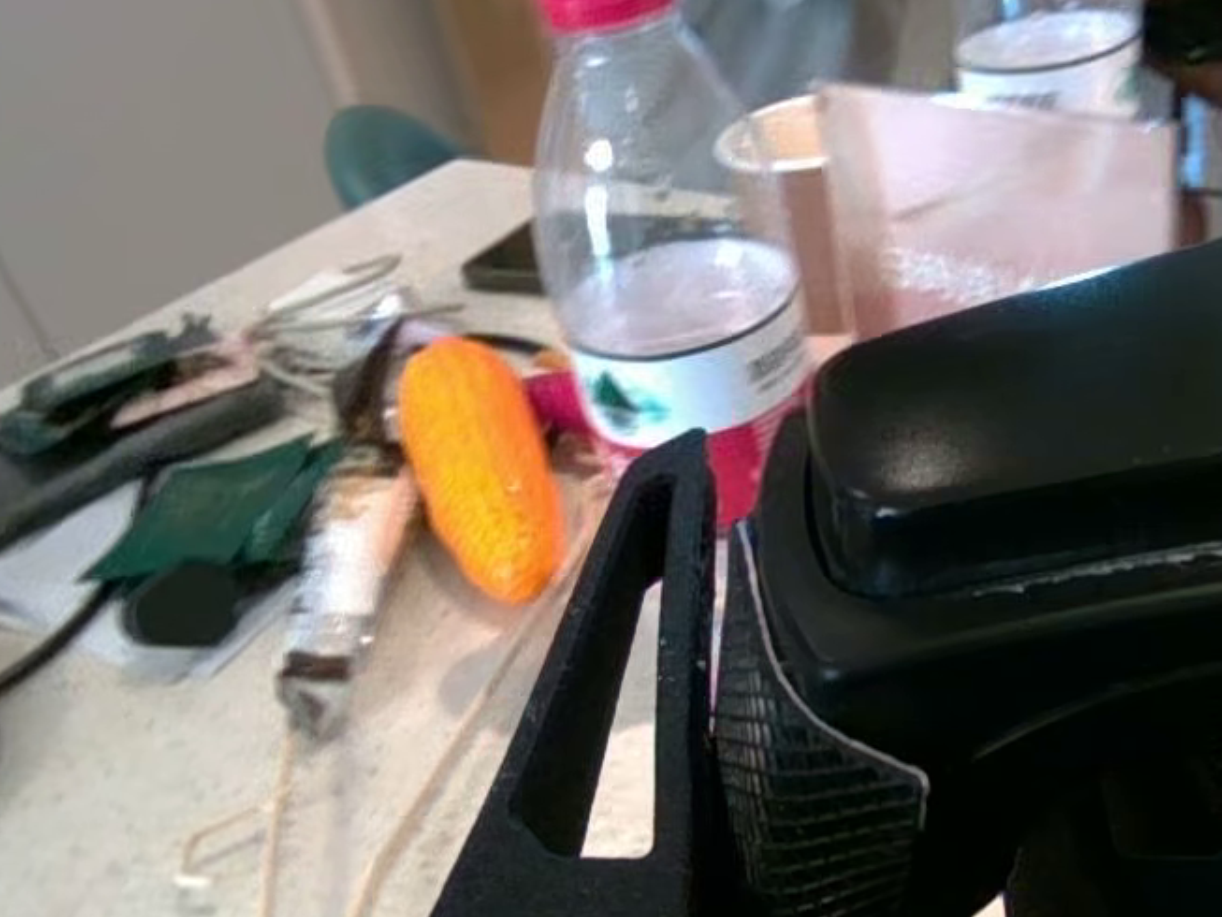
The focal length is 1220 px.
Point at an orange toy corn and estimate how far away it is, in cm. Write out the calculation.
Position in the image: (470, 435)
Edges: (421, 492), (542, 449)
Size in pixels = sqrt((542 - 421)^2 + (492 - 449)^2) = 128 px
Physical size: about 4.6 cm
Distance from the camera = focal length * physical size / size in pixels = 1220 * 4.6 / 128 = 43.8 cm
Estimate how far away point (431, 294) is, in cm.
67.6
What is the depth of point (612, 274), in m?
0.29
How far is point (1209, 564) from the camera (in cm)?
7.6
